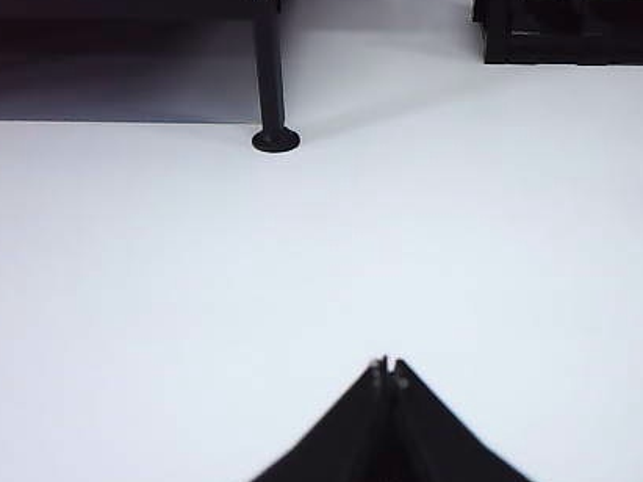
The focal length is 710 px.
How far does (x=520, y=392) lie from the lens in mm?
267

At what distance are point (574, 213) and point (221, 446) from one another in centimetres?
22.0

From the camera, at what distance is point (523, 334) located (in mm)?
293

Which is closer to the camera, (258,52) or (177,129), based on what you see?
(258,52)

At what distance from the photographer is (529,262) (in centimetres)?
33.4

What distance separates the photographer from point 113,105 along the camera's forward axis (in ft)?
1.62

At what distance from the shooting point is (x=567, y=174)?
40.1 centimetres

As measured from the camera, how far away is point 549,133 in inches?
17.46

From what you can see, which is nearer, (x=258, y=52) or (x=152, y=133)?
(x=258, y=52)

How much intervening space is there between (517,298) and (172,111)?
0.28 meters

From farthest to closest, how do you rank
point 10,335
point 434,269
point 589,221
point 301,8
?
point 301,8 → point 589,221 → point 434,269 → point 10,335

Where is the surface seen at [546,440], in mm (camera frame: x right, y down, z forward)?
(80, 72, 249)

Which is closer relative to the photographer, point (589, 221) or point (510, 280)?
point (510, 280)

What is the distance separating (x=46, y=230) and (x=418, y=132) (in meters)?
0.22

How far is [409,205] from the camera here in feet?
1.25

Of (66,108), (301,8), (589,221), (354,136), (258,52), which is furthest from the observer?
(301,8)

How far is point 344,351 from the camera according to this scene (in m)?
0.29

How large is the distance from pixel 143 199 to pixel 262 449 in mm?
186

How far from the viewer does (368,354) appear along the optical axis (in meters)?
0.29

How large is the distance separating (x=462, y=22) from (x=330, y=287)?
1.276ft

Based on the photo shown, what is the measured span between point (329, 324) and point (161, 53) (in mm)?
349

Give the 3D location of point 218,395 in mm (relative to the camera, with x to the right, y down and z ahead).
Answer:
(-39, 59, 276)

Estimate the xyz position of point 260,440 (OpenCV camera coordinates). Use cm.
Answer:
(-2.1, 7.1, 25.7)
